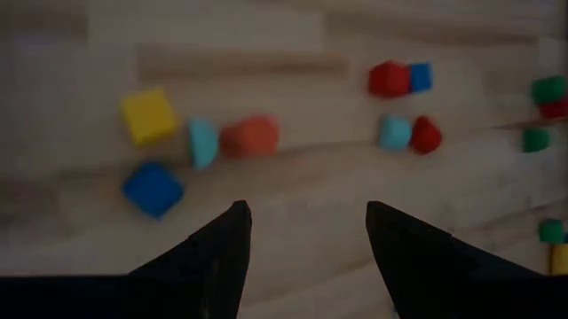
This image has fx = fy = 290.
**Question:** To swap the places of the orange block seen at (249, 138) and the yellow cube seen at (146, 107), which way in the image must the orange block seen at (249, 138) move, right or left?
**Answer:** left

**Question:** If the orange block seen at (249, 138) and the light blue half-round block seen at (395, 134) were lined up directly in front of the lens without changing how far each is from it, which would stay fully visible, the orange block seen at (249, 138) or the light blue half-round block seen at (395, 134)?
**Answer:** the orange block

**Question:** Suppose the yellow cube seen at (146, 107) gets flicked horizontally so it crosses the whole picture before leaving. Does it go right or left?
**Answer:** right

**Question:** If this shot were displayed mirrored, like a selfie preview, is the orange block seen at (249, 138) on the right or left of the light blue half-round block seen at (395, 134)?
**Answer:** right

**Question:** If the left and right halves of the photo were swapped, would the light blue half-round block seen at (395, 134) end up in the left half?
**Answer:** yes

